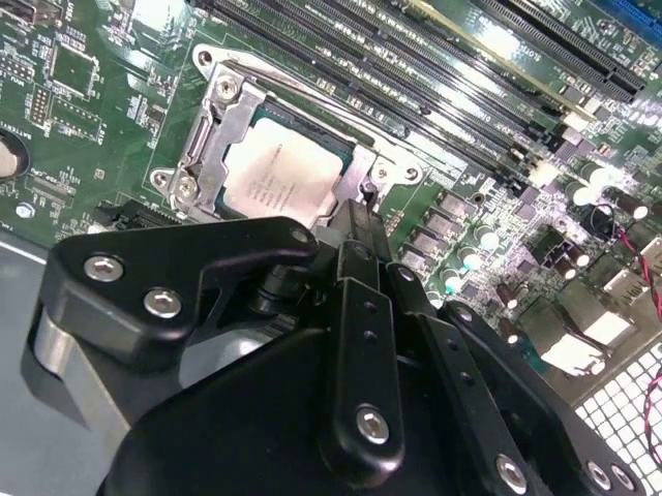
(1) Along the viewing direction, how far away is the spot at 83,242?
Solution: approximately 7.3 centimeters
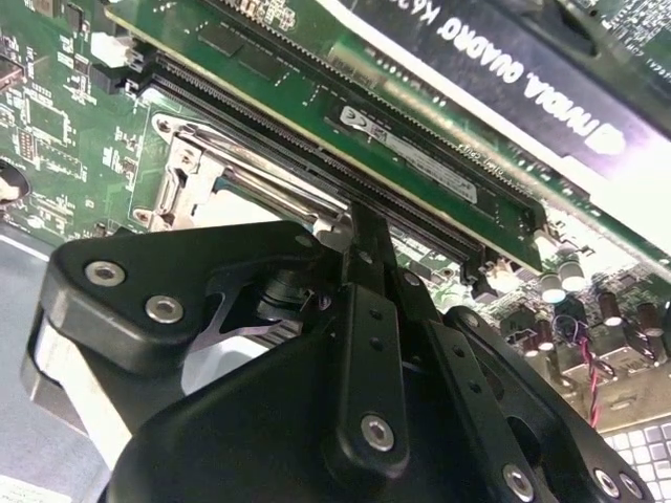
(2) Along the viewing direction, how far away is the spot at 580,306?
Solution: approximately 16.9 centimeters
